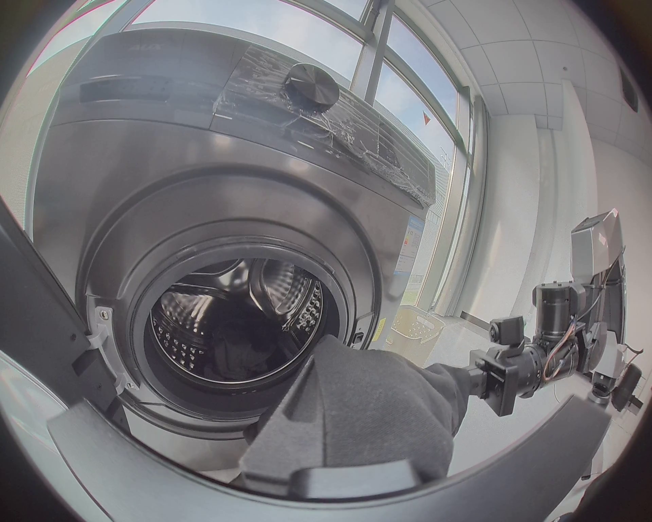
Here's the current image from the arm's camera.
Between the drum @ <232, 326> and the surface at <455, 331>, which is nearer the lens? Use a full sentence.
In the comparison between the surface at <455, 331> and the drum @ <232, 326>, the closer to the camera is the drum @ <232, 326>.
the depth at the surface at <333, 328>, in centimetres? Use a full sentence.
Looking through the camera, the surface at <333, 328> is about 30.0 cm away.
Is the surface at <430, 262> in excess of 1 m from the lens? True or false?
true
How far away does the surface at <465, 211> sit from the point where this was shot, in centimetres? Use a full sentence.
The distance between the lens and the surface at <465, 211> is 168.5 cm.
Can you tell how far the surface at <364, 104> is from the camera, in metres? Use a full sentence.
The surface at <364, 104> lies at roughly 0.189 m from the camera.
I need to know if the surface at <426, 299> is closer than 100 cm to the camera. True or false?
false
